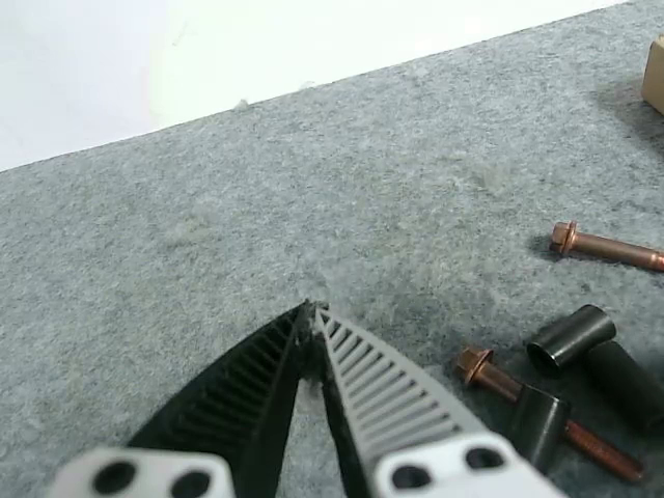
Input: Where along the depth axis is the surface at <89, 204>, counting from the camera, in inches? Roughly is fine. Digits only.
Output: 14
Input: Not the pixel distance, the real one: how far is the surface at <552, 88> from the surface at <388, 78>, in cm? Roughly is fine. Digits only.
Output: 13
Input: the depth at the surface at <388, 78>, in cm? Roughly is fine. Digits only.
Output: 41
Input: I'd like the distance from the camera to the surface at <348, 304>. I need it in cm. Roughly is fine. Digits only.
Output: 25
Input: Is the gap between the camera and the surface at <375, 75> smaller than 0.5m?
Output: yes
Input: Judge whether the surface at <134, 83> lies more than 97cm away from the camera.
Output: no
